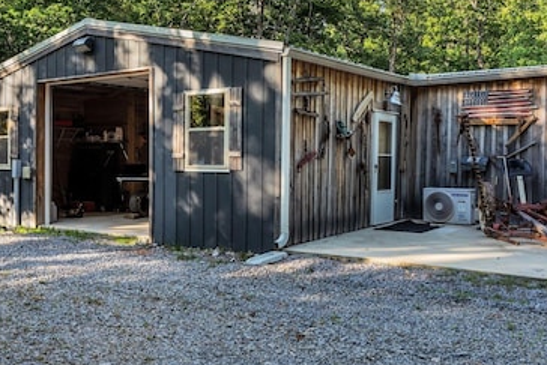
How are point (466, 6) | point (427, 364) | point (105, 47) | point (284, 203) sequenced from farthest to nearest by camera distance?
point (466, 6) > point (105, 47) > point (284, 203) > point (427, 364)

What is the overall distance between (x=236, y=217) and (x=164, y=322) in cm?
275

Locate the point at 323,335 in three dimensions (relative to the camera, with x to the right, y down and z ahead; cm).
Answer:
(33, 101, 385)

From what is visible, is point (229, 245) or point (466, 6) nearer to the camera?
point (229, 245)

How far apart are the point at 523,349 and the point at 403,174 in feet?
20.3

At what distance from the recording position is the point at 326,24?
20.8 meters

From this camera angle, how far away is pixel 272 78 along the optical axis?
6426mm

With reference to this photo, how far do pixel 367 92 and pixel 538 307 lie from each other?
4471 mm

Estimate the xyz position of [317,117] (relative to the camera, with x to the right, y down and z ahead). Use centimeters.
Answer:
(55, -81, 705)

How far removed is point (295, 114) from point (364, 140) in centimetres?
200

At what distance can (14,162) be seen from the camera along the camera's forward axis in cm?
891

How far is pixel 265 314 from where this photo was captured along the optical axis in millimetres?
4338

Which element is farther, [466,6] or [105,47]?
[466,6]

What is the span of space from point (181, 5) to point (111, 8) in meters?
2.41

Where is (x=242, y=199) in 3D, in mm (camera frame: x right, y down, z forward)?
(-366, 190, 6741)

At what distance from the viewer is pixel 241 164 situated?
22.0 ft

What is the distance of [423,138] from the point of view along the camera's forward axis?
9651 millimetres

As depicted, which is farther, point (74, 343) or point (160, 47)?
point (160, 47)

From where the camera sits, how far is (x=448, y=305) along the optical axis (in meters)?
4.58

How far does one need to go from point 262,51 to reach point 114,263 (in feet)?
9.43

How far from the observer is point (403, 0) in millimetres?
21879

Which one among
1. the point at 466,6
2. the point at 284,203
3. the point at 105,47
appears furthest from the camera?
the point at 466,6

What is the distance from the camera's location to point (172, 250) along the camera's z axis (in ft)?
23.2
